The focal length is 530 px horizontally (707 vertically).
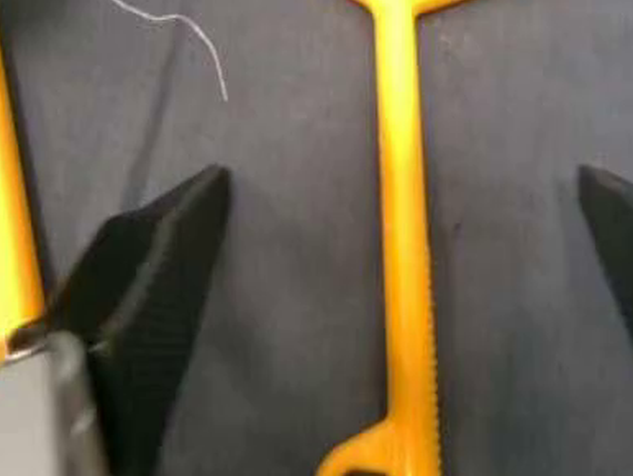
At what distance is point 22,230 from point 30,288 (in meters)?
0.011

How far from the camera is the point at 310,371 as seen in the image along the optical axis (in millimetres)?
145

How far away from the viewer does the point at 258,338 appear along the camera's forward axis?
0.476ft

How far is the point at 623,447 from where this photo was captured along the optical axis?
148 millimetres

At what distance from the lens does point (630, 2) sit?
0.164 meters

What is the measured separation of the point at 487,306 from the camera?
0.494ft

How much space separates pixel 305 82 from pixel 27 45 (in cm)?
7.6

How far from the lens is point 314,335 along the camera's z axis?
0.146m

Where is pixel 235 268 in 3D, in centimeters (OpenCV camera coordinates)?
(-2.2, 0.6, 14.7)

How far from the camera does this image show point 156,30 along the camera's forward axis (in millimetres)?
151

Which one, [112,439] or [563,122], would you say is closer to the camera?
[112,439]

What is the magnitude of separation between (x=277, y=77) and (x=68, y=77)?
0.057 meters

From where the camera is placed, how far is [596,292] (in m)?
0.152

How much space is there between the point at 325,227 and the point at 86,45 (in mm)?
76

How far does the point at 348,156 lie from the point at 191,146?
1.72 inches

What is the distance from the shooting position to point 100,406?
0.280 feet

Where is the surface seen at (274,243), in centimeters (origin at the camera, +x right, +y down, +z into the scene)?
(-1.1, 0.1, 14.8)

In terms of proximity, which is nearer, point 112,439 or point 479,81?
point 112,439

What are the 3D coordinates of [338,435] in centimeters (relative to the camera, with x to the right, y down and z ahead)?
(0.6, 3.9, 14.4)
